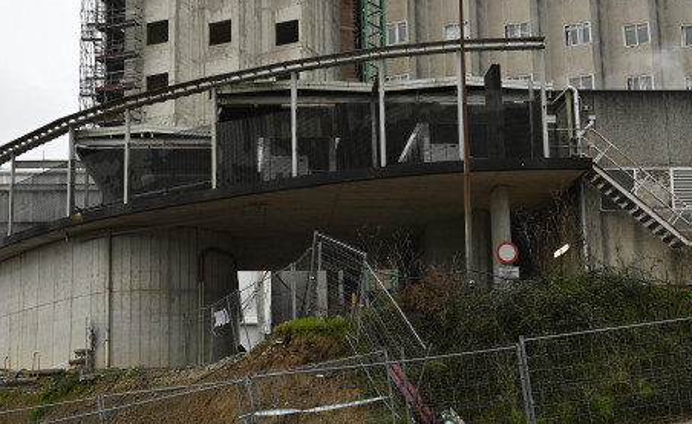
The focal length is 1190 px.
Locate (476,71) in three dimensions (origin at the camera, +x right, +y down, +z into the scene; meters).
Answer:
(6.18, -6.65, 56.34)

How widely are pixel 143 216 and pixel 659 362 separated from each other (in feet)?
63.2

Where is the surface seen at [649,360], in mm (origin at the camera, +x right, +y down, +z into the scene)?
(3959, 1935, 15515)

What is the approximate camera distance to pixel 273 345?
2589cm

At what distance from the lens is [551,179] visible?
29.8 m

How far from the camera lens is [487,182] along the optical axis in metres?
30.2

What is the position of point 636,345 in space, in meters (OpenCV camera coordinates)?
(3.85, 1.77, 15.81)

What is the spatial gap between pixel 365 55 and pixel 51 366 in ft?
40.9

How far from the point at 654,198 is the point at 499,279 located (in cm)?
505

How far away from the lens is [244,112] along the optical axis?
33.9m

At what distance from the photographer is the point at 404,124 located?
3019 centimetres

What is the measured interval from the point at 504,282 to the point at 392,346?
194 inches

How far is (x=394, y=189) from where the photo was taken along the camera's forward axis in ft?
99.9

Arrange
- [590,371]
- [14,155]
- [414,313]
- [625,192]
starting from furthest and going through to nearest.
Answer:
[14,155]
[625,192]
[414,313]
[590,371]

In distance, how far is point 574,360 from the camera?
1618cm

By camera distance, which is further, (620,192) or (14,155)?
(14,155)

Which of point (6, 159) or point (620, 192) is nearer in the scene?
point (620, 192)

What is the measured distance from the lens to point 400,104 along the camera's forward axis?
30.4 metres

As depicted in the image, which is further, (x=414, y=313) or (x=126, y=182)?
(x=126, y=182)

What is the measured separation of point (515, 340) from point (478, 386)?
6.35m

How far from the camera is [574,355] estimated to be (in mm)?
16311

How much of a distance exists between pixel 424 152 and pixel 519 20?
116 ft

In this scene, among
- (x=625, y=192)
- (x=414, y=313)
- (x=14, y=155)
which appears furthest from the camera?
(x=14, y=155)
